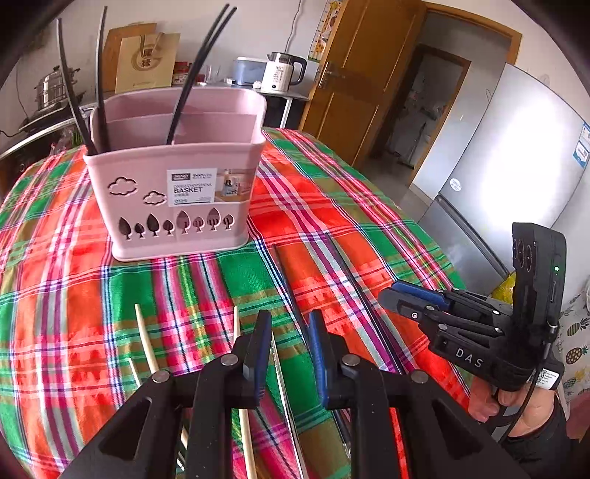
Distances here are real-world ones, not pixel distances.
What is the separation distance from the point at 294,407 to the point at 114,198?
20.9 cm

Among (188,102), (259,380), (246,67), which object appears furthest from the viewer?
(246,67)

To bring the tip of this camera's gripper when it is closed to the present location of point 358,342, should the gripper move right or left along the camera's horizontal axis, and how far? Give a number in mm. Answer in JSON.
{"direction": "right", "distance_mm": 60}

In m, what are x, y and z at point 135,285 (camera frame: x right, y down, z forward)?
(-0.135, 0.024, 0.161)

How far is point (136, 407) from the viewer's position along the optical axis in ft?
0.160

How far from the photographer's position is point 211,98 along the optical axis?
17.5 cm

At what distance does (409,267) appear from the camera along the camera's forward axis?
278 mm

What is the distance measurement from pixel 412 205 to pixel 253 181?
2522 millimetres

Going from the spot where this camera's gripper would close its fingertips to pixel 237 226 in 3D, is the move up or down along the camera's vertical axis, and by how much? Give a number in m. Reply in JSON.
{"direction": "up", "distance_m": 0.064}

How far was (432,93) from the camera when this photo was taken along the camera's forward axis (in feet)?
7.442

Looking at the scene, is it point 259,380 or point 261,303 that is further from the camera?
point 261,303

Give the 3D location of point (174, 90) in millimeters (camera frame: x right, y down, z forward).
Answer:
(-115, -164, 153)

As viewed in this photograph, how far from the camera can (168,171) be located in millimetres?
137

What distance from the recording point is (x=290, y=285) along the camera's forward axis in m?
0.207

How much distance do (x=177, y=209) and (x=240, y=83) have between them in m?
1.294

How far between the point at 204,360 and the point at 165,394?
9.4 cm

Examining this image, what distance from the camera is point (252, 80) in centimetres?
99.8

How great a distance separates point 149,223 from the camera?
16.6 centimetres

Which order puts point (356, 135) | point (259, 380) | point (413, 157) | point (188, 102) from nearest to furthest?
point (259, 380) → point (188, 102) → point (356, 135) → point (413, 157)

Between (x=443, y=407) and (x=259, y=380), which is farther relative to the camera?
(x=259, y=380)

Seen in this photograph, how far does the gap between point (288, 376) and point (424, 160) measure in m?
2.966

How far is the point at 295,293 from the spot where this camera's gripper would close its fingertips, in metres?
0.074

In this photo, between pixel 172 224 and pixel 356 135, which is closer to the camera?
pixel 172 224

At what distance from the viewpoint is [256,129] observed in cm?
17.3

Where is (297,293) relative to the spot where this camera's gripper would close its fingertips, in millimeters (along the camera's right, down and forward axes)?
(5, -2, 74)

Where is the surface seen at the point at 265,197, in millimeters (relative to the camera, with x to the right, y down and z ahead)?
(-36, -79, 290)

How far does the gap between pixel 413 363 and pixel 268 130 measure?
0.536m
